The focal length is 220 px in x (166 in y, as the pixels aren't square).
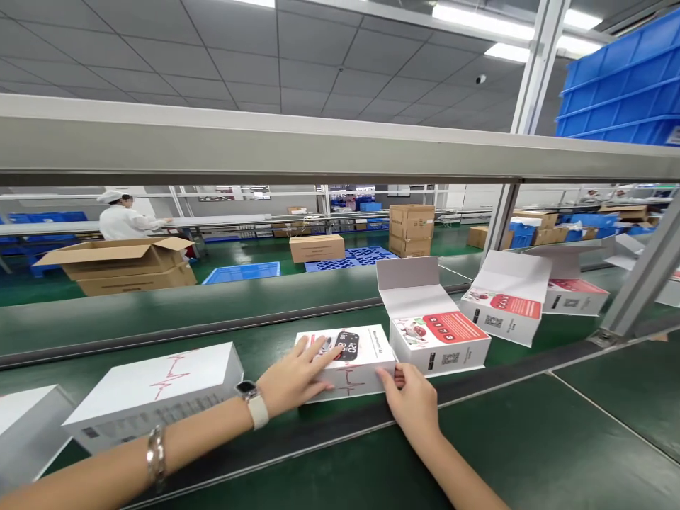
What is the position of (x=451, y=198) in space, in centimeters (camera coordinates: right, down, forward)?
(273.3, -182.0, 508.1)

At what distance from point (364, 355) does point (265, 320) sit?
1.182ft

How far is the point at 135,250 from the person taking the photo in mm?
1946

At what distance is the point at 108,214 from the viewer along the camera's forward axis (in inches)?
88.41

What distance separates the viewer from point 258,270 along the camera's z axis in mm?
1548

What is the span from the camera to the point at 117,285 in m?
2.114

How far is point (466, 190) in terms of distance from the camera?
5.219 meters

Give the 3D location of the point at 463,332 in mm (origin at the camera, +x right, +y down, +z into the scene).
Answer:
(237, 196, 400)

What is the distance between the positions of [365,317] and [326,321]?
11.3 centimetres

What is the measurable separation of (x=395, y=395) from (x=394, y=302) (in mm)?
226

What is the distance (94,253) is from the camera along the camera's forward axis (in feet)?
6.470

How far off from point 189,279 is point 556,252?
9.030 feet

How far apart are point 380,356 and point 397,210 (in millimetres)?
2782

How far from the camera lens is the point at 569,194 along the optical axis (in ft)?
16.605

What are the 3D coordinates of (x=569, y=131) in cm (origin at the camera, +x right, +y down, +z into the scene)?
(46.3, -33.2, 39.1)

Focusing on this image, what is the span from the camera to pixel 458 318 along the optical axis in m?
0.444

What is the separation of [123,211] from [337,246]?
2020 millimetres

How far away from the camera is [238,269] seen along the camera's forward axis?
156.2 centimetres
